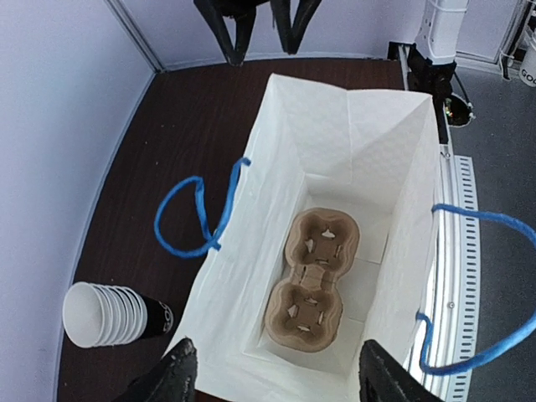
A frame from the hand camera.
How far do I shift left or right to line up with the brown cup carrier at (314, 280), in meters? It's 0.053 m to the right.
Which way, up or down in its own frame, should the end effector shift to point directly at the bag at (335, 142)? The gripper should go up.
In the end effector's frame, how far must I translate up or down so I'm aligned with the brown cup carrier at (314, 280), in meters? Move 0.170 m down.
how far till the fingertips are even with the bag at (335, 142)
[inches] Estimated 10.2 in.
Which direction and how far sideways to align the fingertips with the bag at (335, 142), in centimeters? Just about 6.6 cm to the right.
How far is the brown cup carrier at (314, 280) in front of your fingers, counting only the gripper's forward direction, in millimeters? 255 mm along the approach axis.
